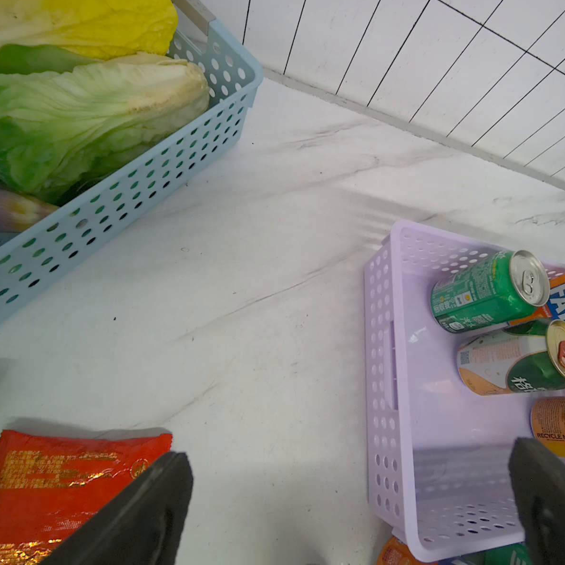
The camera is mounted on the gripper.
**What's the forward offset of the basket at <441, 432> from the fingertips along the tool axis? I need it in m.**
0.181 m.

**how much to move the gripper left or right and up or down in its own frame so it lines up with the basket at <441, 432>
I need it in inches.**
Right by 4.7 in / down by 8.3 in.

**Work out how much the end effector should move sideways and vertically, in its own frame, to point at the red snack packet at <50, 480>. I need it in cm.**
Left by 17.8 cm / down by 11.0 cm.

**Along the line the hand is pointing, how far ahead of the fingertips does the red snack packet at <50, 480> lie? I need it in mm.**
65 mm.

